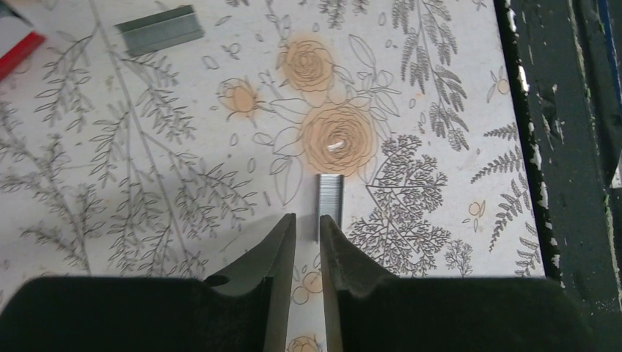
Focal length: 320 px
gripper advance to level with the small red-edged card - 0.050 meters
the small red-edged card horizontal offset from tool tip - left: 0.123 meters
